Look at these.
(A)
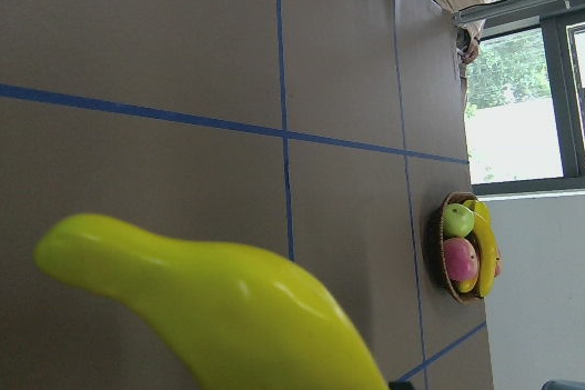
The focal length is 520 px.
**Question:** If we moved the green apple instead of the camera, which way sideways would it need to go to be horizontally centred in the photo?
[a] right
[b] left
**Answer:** [b]

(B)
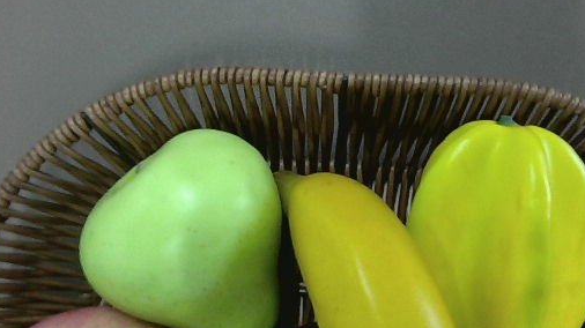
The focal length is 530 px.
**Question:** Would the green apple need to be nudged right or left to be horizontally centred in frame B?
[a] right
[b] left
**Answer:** [a]

